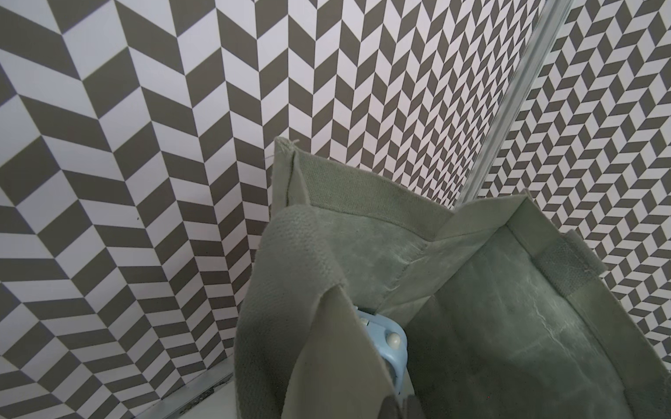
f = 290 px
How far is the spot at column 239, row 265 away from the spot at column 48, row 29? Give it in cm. Approximately 21.9 cm.
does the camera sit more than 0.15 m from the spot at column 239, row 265 Yep
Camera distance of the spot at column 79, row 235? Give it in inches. The depth is 8.9 in.
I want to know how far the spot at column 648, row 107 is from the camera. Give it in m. Estimated at 0.416 m.
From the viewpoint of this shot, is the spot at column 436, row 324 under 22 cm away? Nope
